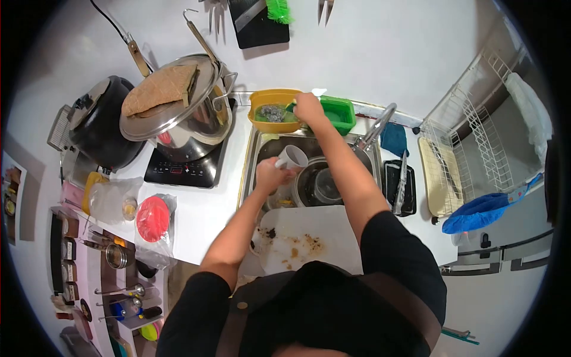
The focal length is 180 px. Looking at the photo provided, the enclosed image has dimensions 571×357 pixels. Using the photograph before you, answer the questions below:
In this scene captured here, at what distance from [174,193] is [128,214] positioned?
0.704 feet

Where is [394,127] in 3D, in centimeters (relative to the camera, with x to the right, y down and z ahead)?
(46.8, -21.8, 61.9)

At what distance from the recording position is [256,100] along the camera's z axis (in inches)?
23.29

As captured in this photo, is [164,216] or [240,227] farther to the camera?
[164,216]

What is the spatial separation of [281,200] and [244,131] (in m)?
0.303

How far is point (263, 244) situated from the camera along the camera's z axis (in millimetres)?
480

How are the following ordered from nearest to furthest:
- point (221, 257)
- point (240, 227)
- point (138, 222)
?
point (221, 257), point (240, 227), point (138, 222)

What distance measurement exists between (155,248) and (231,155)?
0.397m

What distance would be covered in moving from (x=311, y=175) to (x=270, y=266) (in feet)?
1.269

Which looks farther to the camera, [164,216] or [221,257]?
[164,216]

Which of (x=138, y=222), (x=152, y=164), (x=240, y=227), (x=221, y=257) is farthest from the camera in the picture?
(x=152, y=164)

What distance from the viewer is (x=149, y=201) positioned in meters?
0.482

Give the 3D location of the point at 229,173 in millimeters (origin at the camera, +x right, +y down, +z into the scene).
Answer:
(-162, -21, 566)

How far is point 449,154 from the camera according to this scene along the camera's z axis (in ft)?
1.835

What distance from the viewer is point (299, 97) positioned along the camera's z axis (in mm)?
438

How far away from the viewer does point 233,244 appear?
353 mm

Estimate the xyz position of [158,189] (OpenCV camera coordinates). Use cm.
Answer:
(-43.2, 3.2, 54.1)

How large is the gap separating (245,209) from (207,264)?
0.150 m

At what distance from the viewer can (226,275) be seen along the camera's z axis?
0.305 meters

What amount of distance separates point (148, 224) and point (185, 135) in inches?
12.01

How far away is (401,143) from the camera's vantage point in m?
0.593

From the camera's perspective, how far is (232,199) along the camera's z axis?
1.747ft
